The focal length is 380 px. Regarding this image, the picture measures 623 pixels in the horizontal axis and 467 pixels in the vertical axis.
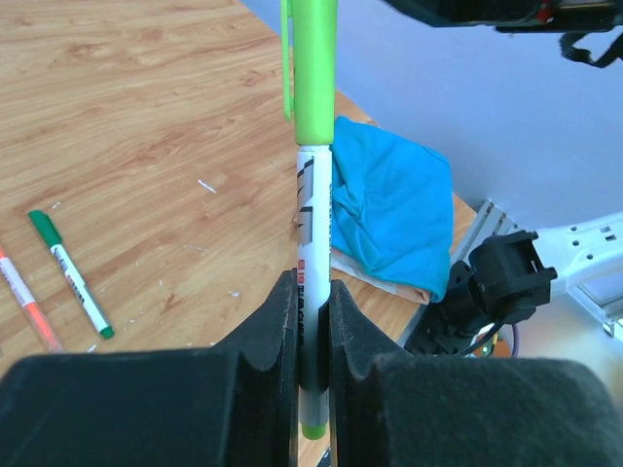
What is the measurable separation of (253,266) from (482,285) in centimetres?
25.5

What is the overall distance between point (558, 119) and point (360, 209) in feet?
1.225

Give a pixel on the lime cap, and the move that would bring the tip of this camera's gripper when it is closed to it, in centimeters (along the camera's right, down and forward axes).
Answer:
[311, 68], offset (-0.1, -6.1, -5.5)

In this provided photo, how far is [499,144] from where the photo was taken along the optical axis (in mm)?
669

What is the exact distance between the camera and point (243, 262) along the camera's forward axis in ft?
1.396

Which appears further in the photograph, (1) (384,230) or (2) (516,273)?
(1) (384,230)

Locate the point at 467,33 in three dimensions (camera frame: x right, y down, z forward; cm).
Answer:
(24.3, -33.0, 61.0)

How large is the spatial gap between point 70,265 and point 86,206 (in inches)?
2.88

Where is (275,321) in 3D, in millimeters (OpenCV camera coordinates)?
(-11, 22, 97)

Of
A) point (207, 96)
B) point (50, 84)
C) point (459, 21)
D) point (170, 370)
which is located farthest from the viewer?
point (207, 96)

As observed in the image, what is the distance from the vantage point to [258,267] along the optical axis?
430mm

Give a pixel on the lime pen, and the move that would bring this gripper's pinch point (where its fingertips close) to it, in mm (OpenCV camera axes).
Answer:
(313, 233), offset (0, -19, -42)

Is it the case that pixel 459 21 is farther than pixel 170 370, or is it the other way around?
pixel 459 21

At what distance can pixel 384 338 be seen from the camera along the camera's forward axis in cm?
8.7

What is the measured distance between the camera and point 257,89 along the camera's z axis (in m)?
0.613

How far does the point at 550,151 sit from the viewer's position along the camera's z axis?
63.0 cm

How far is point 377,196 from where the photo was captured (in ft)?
1.783

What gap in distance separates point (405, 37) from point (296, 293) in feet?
2.223

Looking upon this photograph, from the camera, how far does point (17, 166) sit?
1.228ft
